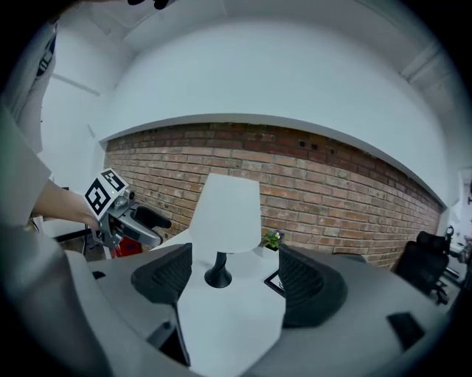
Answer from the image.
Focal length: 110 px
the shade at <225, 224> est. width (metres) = 0.168
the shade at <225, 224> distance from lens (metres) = 0.247
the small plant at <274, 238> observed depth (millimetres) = 466
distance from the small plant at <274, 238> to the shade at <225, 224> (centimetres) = 33.0
